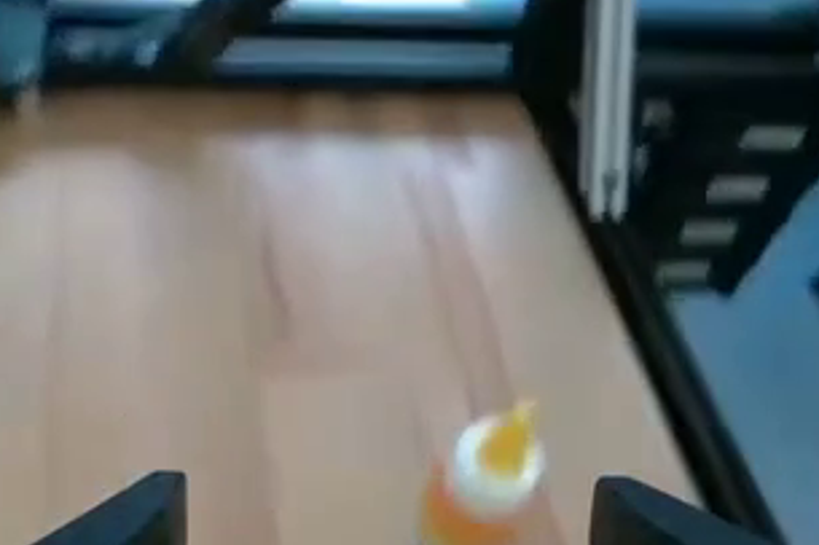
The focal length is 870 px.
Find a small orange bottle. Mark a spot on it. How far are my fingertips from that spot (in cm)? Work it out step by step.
Where the fingertips would meet: at (386, 512), depth ≈ 11.0 cm
Small orange bottle: at (487, 481), depth ≈ 26.5 cm
Ahead = object depth - fingertip depth = 26.5 - 11.0 = 15.5 cm
Right of the fingertips ≈ 4.5 cm
Down from the fingertips ≈ 1.8 cm
Total distance = sqrt(ahead^2 + right^2 + down^2) = sqrt(15.5^2 + 4.5^2 + 1.8^2) = 16.2 cm
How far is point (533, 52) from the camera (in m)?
0.528
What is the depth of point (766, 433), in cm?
146.1
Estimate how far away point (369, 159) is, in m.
0.499
